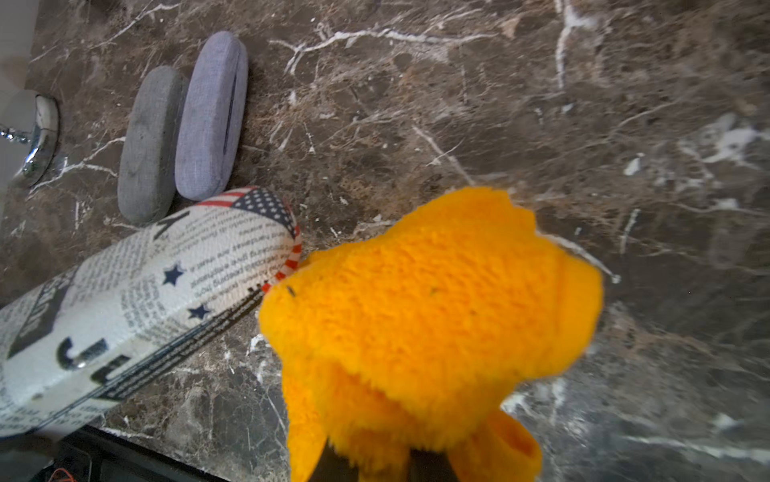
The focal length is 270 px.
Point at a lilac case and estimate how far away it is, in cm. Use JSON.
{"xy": [212, 117], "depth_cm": 25.2}
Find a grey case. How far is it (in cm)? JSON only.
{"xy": [148, 146], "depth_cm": 28.3}
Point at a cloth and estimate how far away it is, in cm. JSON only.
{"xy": [416, 313], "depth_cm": 6.4}
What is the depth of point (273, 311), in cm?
7.4
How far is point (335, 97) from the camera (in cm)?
25.2
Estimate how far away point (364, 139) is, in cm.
23.8
